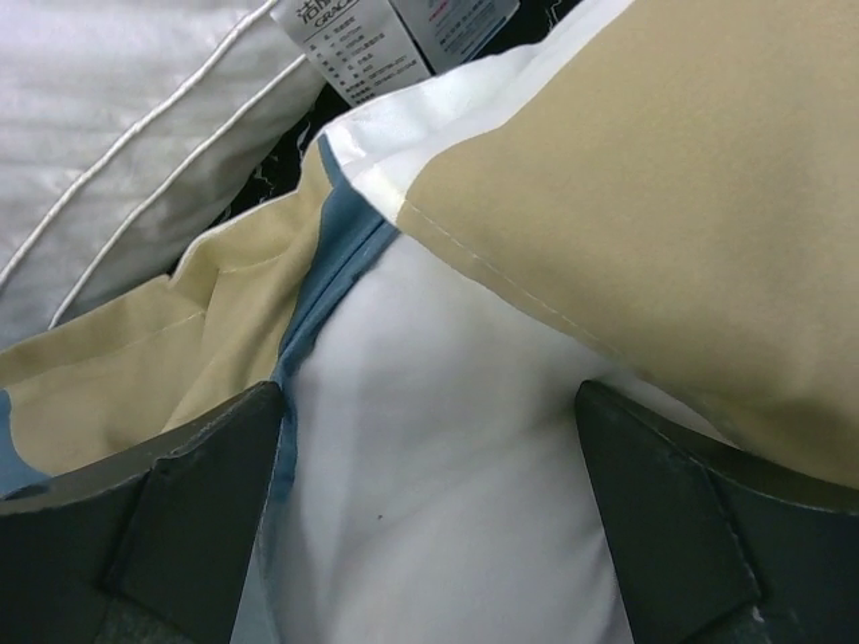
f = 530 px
end effector lateral offset to the pillow at column 141, row 108: left by 0.111 m
the pillow at column 141, row 108 z-depth: 0.201 m
